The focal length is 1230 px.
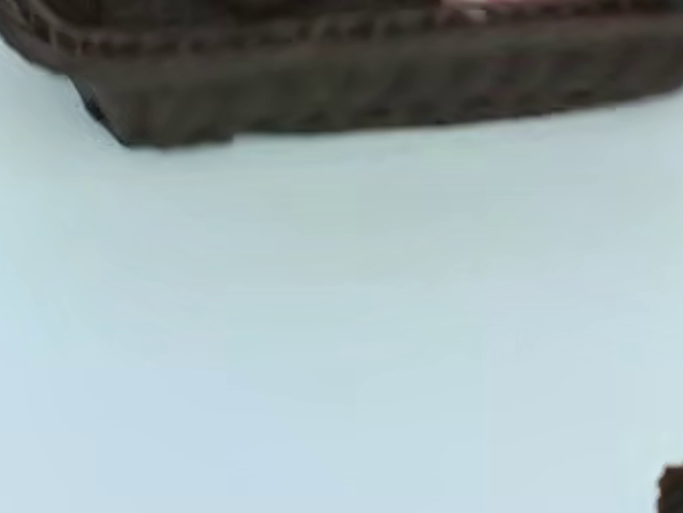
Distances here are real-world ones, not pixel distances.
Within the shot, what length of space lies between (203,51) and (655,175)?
0.692 ft

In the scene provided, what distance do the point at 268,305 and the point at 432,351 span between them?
0.063 metres

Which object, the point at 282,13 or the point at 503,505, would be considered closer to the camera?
the point at 503,505

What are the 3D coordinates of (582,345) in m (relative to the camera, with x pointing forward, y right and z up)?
(0.471, 0.090, -0.033)

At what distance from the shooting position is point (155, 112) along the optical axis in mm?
435

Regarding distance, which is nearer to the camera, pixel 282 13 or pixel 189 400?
pixel 189 400

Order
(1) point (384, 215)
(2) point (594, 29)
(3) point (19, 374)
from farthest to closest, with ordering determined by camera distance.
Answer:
(1) point (384, 215) → (3) point (19, 374) → (2) point (594, 29)

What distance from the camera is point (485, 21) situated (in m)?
0.402

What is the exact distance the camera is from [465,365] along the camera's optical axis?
0.462m

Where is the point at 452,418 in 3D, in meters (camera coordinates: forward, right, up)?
(0.453, 0.040, -0.059)

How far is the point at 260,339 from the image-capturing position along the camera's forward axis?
45.5 cm

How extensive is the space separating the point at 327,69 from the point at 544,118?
124 millimetres

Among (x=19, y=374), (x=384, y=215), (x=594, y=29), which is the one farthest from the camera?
(x=384, y=215)

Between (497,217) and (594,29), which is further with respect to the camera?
(497,217)

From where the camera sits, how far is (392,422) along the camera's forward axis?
449mm

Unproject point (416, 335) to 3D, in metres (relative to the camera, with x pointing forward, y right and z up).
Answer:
(0.464, 0.028, -0.029)

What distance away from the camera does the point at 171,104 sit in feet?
1.402

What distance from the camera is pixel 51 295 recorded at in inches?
17.72

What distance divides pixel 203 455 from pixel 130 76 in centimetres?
13.9

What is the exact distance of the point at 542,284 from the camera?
47.9 centimetres

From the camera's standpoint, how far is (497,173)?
19.55 inches

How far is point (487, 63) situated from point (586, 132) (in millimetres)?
89

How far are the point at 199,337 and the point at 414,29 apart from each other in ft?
0.456
